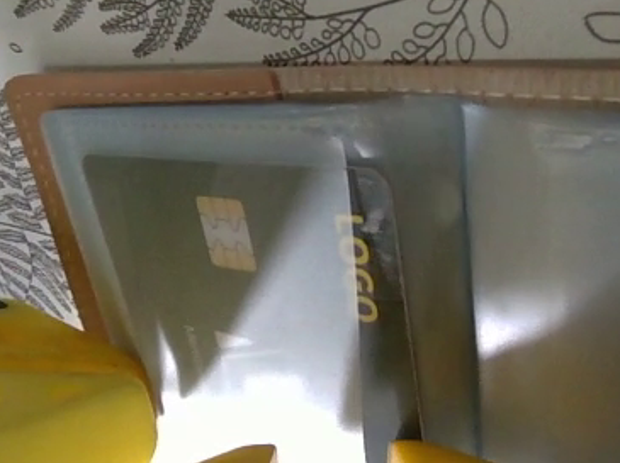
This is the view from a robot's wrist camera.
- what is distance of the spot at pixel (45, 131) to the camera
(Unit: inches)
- 4.5 inches
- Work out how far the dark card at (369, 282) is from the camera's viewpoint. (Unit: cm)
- 8.8 centimeters
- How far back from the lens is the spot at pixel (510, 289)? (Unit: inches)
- 3.2 inches
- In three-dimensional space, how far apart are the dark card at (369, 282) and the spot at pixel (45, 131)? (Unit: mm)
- 63 millimeters
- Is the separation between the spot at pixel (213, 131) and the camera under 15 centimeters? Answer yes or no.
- Yes
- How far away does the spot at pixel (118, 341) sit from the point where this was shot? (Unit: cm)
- 12.7 centimeters
